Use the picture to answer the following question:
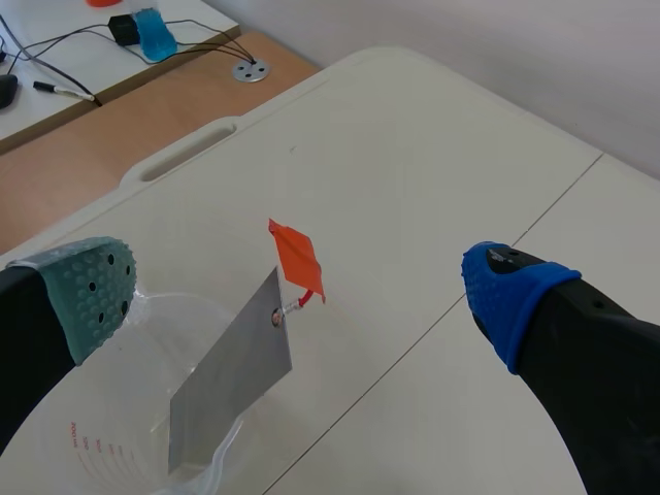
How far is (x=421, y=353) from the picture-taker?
0.27m

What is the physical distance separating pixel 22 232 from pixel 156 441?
21.06 inches

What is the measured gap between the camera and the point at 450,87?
42.0cm

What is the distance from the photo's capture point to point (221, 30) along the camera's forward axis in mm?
876

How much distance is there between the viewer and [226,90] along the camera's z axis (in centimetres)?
77.9

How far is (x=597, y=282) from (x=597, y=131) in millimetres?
287

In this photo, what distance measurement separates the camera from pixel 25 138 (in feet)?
2.37

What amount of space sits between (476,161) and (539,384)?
0.31 m

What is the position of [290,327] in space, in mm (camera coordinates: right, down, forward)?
(-32, 58, 283)

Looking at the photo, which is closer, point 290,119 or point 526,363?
point 526,363

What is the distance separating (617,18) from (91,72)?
87.9cm

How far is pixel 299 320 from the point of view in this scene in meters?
0.29

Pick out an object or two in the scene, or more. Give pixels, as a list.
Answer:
- orange handle (296,258)

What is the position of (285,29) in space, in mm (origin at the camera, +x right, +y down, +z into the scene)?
(-104, -442, 819)

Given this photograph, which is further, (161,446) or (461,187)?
(461,187)

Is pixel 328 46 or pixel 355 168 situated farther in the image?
pixel 328 46

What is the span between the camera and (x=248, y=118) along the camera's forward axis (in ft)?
1.30

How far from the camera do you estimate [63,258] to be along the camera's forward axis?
85 mm
